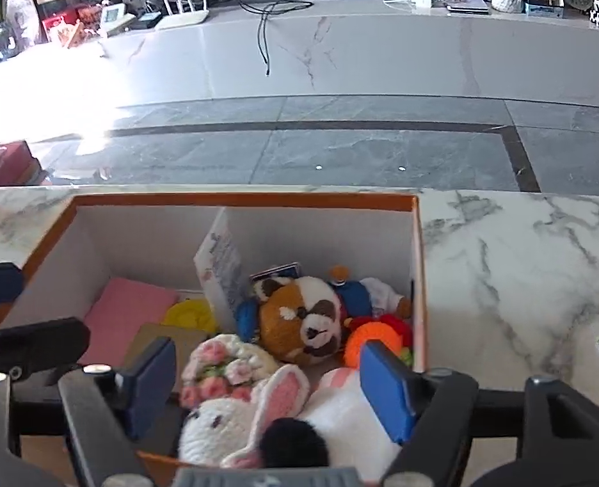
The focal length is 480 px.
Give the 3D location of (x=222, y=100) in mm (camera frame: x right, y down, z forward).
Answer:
(-288, -538, 1745)

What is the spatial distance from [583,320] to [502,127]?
118.6 cm

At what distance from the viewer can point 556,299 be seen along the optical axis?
1.294ft

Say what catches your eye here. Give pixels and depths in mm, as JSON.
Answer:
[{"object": "white rabbit", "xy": [214, 427], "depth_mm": 251}]

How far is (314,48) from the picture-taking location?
155.9cm

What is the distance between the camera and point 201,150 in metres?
1.481

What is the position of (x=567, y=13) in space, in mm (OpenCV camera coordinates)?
(976, -813, 1387)

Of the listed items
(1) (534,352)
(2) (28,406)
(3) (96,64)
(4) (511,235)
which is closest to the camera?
(2) (28,406)

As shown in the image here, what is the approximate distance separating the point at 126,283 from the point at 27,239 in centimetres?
22.2

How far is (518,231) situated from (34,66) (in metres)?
2.001

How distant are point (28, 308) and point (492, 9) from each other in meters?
1.642

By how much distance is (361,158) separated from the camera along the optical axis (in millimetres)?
1345

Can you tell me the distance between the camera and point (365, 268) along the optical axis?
1.284 feet

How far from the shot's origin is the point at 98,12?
1.787 metres

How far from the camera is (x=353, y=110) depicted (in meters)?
1.560

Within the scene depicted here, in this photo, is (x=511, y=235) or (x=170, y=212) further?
(x=511, y=235)

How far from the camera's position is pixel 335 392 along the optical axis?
27.6 cm

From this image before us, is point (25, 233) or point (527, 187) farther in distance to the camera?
point (527, 187)
